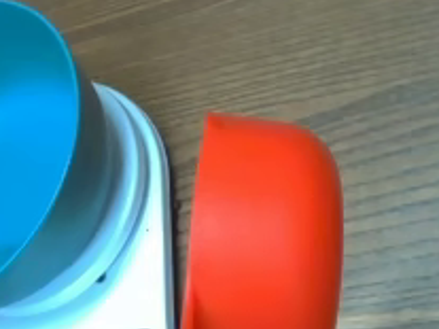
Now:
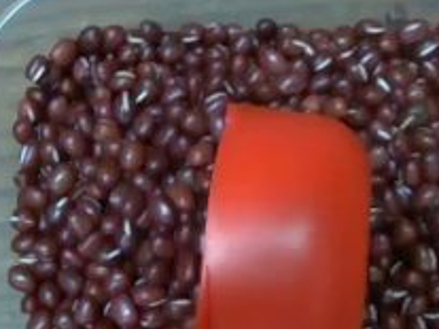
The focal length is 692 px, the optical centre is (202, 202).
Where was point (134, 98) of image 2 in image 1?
out of view
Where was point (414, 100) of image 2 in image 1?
out of view
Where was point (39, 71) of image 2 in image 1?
out of view
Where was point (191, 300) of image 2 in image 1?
out of view
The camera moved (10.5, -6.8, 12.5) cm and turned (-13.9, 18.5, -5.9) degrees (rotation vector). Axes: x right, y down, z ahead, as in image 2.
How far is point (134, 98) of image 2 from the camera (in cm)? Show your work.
Same point in image 1: out of view, so can't triangulate
Estimated depth: about 17.4 cm
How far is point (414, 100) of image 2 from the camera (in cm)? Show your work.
Same point in image 1: out of view, so can't triangulate
Estimated depth: about 17.2 cm
